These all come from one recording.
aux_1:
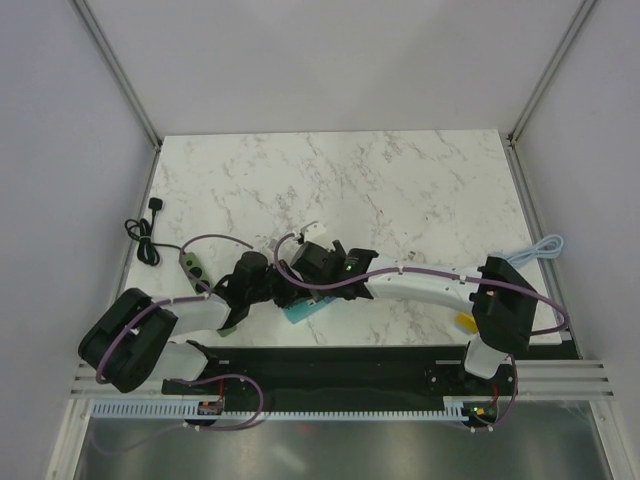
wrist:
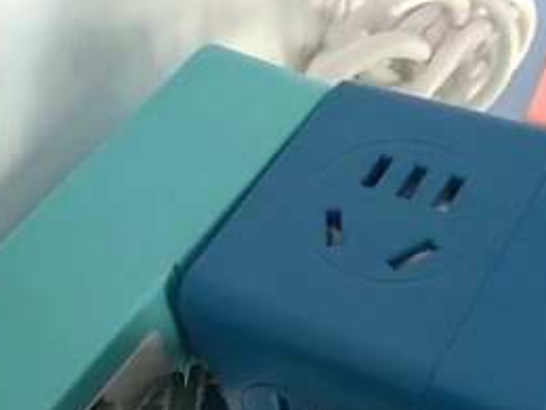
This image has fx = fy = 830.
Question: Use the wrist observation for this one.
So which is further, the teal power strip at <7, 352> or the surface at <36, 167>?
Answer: surface at <36, 167>

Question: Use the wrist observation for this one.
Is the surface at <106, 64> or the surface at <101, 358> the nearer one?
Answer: surface at <101, 358>

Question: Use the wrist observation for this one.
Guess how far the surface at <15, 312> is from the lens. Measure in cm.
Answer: 13.3

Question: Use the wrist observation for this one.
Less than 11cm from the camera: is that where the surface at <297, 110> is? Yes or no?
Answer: No.

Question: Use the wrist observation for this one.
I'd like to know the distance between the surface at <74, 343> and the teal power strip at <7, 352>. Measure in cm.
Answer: 1.1

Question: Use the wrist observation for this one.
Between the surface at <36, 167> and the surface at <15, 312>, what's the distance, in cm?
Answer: 3.9

